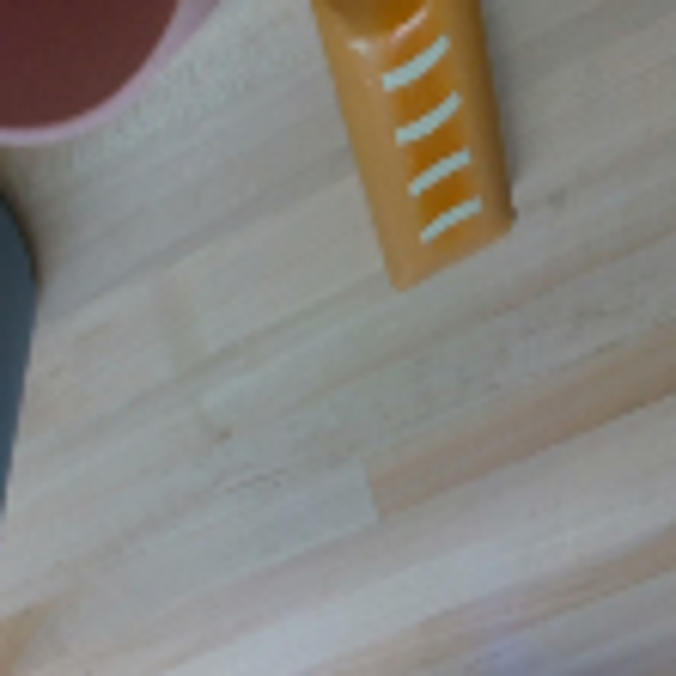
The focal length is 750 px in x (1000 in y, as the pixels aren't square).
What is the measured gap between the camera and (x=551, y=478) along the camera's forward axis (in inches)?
14.81

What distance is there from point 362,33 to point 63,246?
0.123 metres

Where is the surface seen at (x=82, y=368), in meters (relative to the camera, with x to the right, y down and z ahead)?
(-0.102, 0.009, 0.298)

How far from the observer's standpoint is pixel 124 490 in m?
0.335

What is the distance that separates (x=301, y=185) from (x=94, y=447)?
127mm

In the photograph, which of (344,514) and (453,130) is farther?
(344,514)

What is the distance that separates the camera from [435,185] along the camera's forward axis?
0.817ft

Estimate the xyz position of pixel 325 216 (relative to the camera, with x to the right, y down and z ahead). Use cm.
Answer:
(-0.5, -3.4, 28.1)

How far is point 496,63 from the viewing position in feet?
0.859

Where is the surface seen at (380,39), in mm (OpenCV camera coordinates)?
(13, -66, 224)

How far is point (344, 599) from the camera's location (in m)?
0.400

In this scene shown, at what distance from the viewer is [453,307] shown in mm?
313

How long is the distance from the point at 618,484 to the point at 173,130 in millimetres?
261

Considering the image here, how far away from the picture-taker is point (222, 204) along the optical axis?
10.70 inches

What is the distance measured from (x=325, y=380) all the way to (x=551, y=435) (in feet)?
0.379

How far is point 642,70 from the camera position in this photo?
272 millimetres

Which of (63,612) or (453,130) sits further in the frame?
(63,612)

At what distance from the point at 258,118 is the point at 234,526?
0.161 metres

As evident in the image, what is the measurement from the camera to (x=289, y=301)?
298mm

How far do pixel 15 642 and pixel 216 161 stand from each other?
0.748 feet
